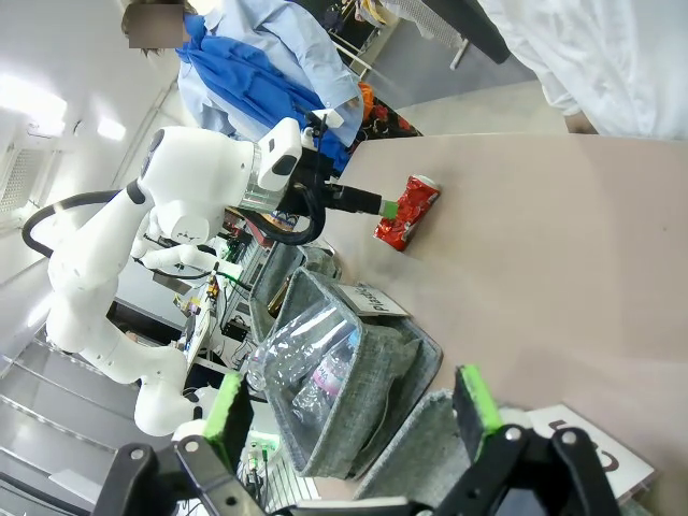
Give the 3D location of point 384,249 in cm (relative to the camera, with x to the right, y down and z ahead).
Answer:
(6.9, -2.7, 67.8)

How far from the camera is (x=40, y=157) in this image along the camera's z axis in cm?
237.1

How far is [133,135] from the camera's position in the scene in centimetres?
482.4

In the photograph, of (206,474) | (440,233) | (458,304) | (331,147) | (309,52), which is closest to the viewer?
(206,474)

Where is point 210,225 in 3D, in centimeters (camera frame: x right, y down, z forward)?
(-17.1, -5.1, 47.1)

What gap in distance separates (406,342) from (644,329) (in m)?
0.271

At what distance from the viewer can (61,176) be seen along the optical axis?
299.9 centimetres

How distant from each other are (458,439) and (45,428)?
3154 millimetres

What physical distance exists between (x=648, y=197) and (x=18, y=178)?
3.386 metres

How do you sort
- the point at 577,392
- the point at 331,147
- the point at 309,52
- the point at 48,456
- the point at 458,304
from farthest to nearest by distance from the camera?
1. the point at 48,456
2. the point at 331,147
3. the point at 309,52
4. the point at 458,304
5. the point at 577,392

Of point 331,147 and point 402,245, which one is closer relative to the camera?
point 402,245

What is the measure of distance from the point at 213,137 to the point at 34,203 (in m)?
3.378

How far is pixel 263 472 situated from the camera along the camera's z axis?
956 mm

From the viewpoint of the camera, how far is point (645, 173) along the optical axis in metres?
0.286

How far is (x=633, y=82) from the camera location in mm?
278

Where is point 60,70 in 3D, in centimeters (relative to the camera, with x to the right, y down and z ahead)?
(-215.3, -147.8, 209.7)

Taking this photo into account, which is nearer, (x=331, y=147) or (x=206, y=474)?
(x=206, y=474)

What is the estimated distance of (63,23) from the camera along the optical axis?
1.786m

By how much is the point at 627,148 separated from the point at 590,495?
1.251 ft

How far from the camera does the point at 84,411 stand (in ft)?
8.474

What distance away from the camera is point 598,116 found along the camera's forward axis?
363mm

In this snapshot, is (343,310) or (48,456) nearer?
(343,310)

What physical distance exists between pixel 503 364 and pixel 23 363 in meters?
3.855
